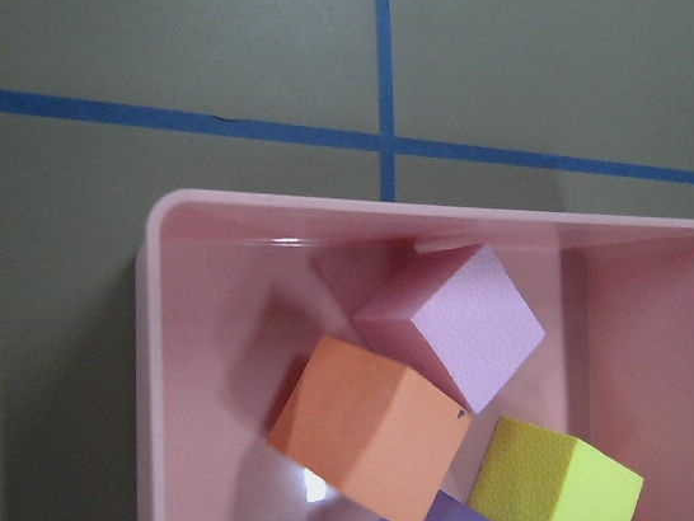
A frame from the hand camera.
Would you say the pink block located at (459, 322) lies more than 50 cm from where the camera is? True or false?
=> False.
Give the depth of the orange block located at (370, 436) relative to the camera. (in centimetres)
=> Approx. 26.6 cm.
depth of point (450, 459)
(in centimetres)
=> Approx. 28.1 cm.
